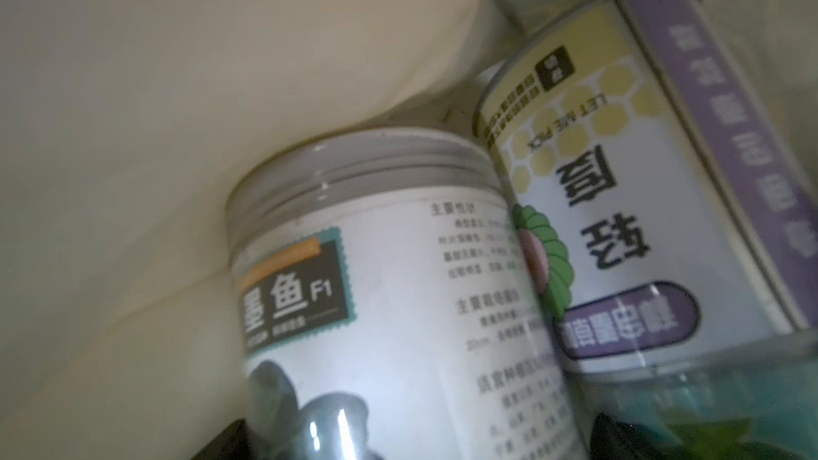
If the arm is centered on the purple-labelled jar @ (637, 197) and needs to be centered on the white-labelled seed jar @ (396, 332), does it move left or right in the camera view? Left.
If this photo is mirrored horizontally, which side of the white-labelled seed jar @ (396, 332) will the purple-labelled jar @ (637, 197) be on, right or left? Left.
